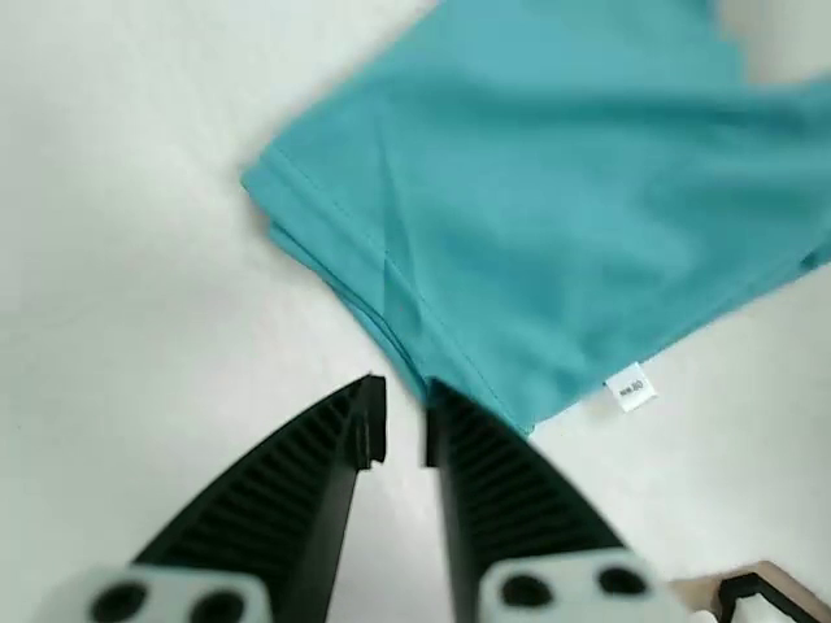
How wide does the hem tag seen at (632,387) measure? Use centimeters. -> 1.4
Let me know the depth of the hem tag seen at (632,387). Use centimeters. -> 22.5
